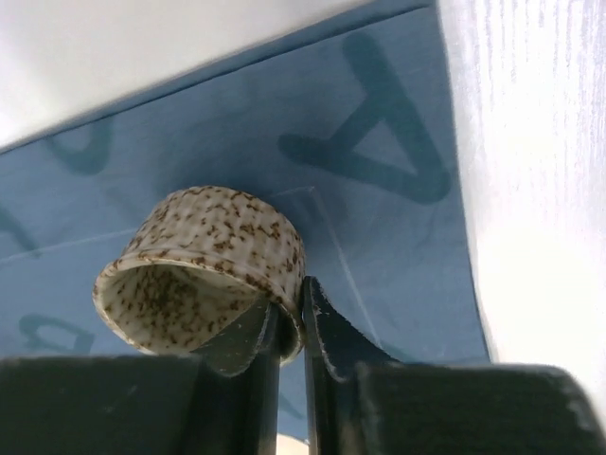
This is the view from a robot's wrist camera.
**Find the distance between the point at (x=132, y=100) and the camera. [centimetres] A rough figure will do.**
13 cm

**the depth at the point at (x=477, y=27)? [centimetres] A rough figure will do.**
10 cm

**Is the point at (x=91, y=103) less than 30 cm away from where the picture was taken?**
yep

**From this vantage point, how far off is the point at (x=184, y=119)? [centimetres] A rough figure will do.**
13 cm

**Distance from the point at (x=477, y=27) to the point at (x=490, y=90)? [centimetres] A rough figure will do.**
2 cm

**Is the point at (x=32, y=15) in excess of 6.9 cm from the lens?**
yep

